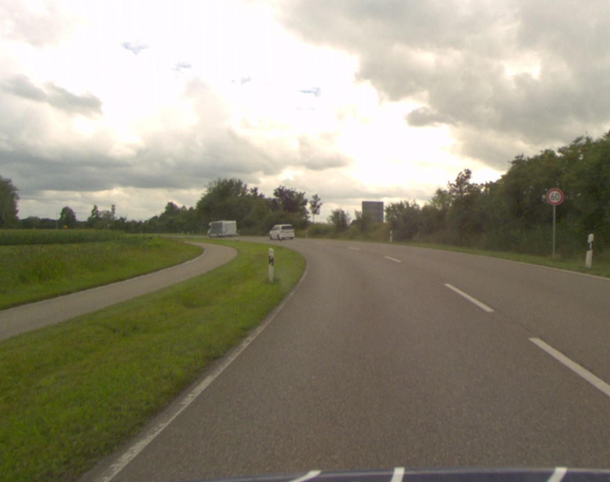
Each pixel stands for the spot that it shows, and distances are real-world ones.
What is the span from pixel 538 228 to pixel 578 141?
5075 mm

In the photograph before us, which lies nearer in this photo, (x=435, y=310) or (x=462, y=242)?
(x=435, y=310)

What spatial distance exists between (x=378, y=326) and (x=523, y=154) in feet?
64.4

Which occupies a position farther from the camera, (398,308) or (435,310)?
(398,308)

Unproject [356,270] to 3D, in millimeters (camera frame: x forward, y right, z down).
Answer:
(17862, 2070, 1101)

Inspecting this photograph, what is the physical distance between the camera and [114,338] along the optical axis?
924 cm

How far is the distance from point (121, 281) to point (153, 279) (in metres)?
1.22

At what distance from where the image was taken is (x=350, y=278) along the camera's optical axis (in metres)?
15.3

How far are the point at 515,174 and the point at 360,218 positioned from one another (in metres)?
31.8

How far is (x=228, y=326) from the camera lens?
29.0ft

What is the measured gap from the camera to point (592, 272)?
12.4 meters

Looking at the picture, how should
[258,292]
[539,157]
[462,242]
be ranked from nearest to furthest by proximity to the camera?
[258,292]
[539,157]
[462,242]

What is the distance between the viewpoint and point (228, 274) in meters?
19.2

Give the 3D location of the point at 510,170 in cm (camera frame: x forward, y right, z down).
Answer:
(2519, 1171, -398)

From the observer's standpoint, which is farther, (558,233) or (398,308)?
(558,233)

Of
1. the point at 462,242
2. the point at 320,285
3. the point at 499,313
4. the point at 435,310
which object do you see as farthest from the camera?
the point at 462,242

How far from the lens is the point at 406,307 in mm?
9477

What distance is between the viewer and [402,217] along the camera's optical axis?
1690 inches

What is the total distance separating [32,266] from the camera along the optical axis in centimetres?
1707

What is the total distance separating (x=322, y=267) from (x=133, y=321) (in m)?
10.4

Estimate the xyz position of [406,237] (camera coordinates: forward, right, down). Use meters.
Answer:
(41.86, 9.37, -0.29)

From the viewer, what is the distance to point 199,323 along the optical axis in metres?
9.67

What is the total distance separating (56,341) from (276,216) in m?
73.4
